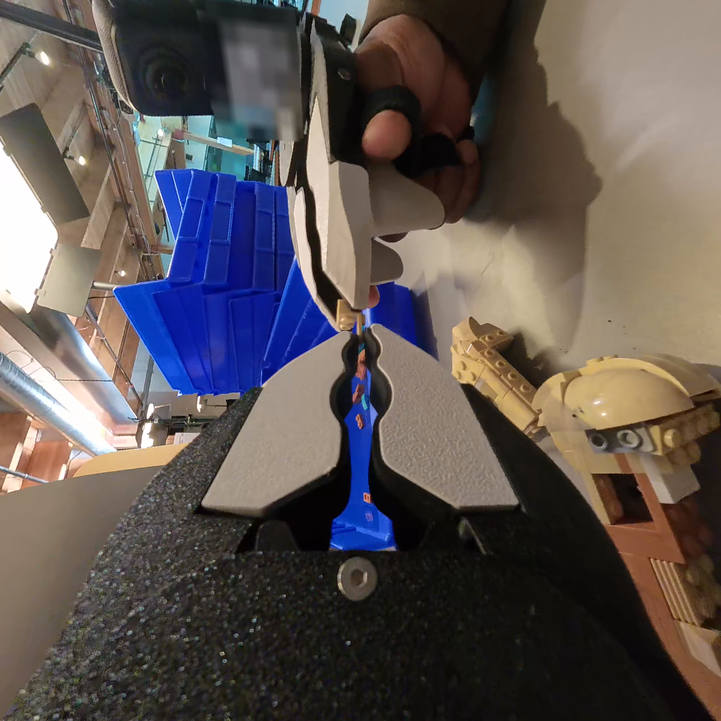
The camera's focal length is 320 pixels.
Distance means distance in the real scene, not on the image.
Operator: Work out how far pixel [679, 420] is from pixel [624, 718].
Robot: 8.0 centimetres
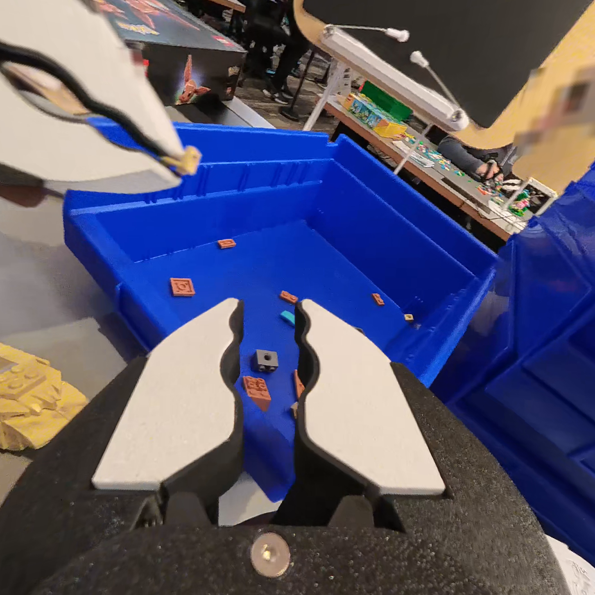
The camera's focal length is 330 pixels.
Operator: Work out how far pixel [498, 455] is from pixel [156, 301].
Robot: 25.4 centimetres
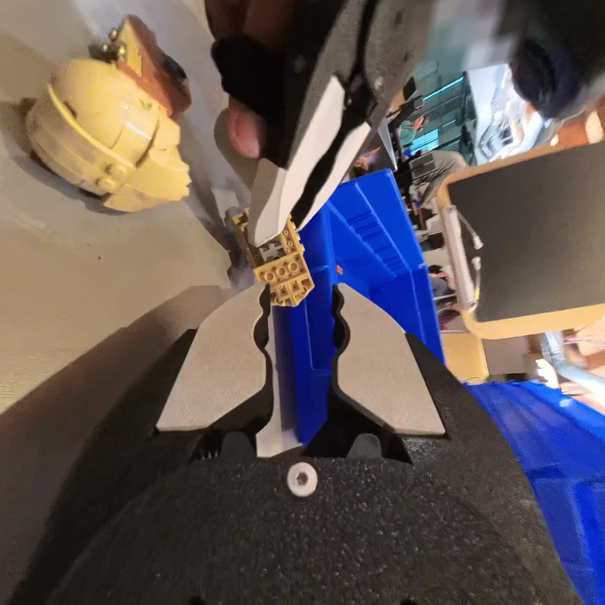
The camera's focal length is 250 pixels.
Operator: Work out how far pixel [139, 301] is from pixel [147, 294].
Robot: 0.5 centimetres
